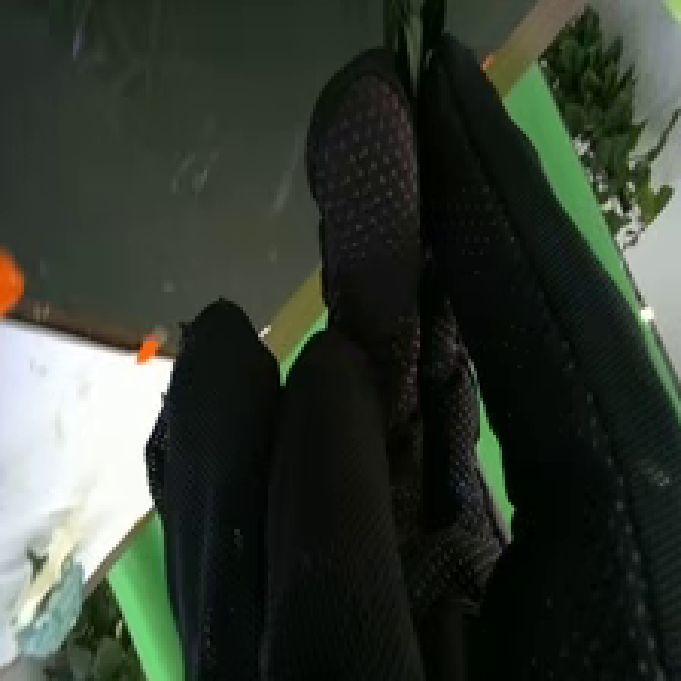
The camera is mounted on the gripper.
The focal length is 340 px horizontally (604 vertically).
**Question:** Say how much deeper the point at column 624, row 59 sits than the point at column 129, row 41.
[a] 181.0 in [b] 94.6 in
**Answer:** b

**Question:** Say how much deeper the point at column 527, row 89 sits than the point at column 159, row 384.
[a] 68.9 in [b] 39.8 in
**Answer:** b

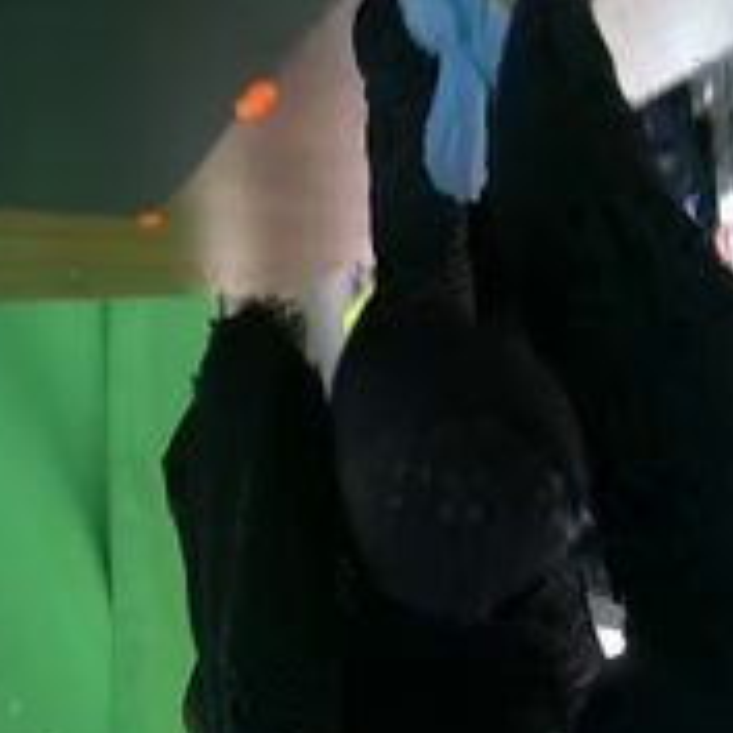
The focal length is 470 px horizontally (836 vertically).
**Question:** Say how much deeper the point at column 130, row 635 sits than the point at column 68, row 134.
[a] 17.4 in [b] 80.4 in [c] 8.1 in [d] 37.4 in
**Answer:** d

